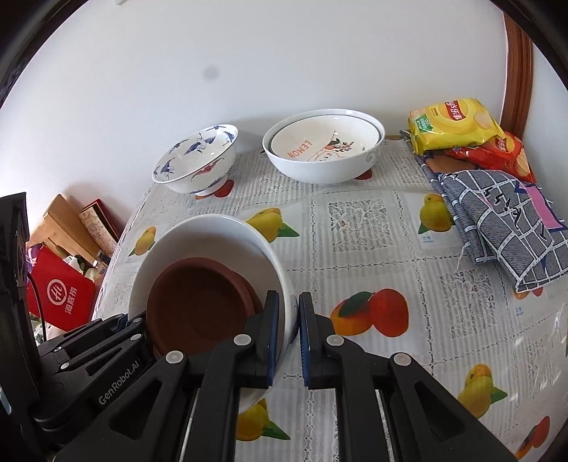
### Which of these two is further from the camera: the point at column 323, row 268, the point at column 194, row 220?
The point at column 323, row 268.

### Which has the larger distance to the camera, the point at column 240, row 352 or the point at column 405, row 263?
The point at column 405, row 263.

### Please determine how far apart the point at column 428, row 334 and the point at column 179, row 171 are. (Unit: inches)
19.6 inches.

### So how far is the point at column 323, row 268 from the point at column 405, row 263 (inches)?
3.9 inches.

